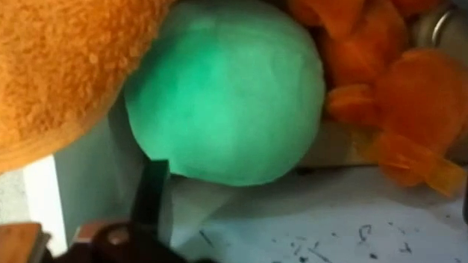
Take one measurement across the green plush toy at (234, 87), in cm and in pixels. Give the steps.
Physical size: about 6.3 cm
Edge pixels: (181, 175), (281, 11)
Size in pixels = sqrt((281 - 181)^2 + (175 - 11)^2) = 192 px
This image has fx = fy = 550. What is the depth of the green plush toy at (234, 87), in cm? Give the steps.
Depth = focal length * physical size / size in pixels = 550 * 6.3 / 192 = 18.0 cm
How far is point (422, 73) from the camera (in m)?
0.172
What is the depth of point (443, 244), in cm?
15.5
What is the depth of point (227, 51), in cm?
16.5
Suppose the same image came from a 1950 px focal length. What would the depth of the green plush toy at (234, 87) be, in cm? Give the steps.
Depth = focal length * physical size / size in pixels = 1950 * 6.3 / 192 = 64.0 cm
